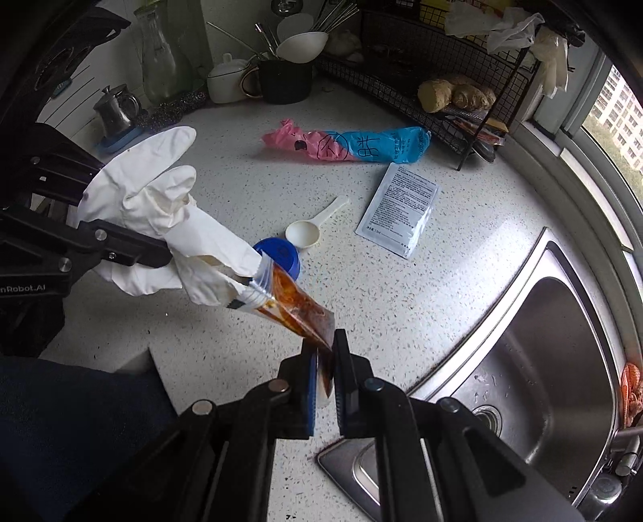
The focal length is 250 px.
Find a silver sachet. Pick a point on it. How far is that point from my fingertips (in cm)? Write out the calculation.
Where the fingertips would meet: pixel (327, 340), depth ≈ 12.9 cm
Silver sachet: pixel (402, 209), depth ≈ 24.3 cm
Forward = object depth − fingertip depth = 24.3 − 12.9 = 11.4 cm
Right of the fingertips ≈ 8.0 cm
Down from the fingertips ≈ -10.3 cm
Distance = √(forward² + right² + down²) = √(11.4² + 8.0² + (-10.3)²) = 17.3 cm
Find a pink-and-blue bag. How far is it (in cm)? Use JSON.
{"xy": [350, 145], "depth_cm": 25.3}
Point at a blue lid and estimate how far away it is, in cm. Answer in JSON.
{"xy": [281, 253], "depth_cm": 19.8}
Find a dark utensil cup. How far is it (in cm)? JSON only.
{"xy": [285, 80], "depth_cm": 29.7}
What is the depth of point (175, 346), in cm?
18.0
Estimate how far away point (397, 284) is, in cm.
21.0
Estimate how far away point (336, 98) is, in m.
0.363
